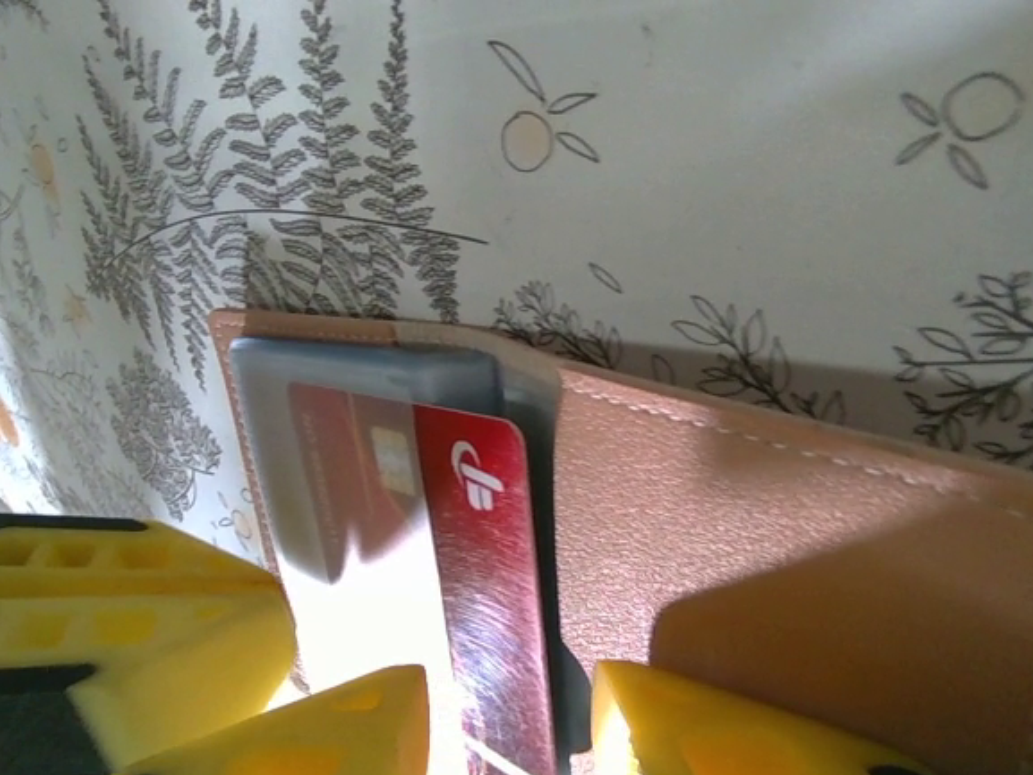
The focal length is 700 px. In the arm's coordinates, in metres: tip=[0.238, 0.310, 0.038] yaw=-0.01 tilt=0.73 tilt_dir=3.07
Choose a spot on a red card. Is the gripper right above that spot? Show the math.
Red card: pixel (484, 537)
Where the gripper would land: (561, 653)
Offset right in the picture ≈ -0.014 m
Offset up in the picture ≈ 0.014 m
Picture right, in the arm's axes = (cos(yaw), sin(yaw)) = (cos(-0.01), sin(-0.01)) = (1.000, -0.010)
Picture up, in the arm's axes = (-sin(yaw), cos(yaw)) = (0.010, 1.000)
Move = offset right × picture right + offset up × picture up = -0.014 × (1.000, -0.010) + 0.014 × (0.010, 1.000) = (-0.014, 0.014) m
Target = tip + move = (0.238, 0.310) + (-0.014, 0.014) = (0.224, 0.324) m
Distance to move = √((-0.014)² + 0.014²) = 0.01980 m
Lined up (within 0.02 m)? 0.01980 < 0.02, so yes
